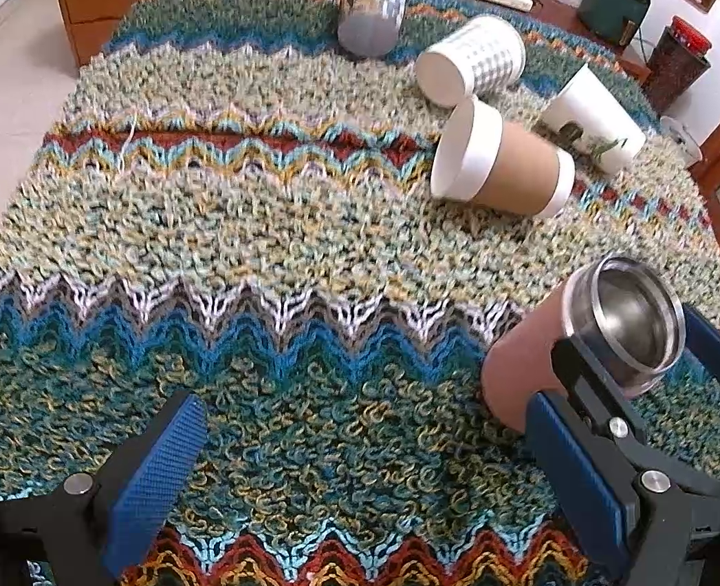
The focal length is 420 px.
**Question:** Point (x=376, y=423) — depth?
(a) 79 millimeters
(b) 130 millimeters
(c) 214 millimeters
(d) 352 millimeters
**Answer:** c

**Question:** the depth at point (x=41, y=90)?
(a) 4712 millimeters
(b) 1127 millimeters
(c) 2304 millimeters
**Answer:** b

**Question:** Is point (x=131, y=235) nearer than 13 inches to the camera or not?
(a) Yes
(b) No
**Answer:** a

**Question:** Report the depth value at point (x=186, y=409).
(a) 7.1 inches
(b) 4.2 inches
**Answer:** b

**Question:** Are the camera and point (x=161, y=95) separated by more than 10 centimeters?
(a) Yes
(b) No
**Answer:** a

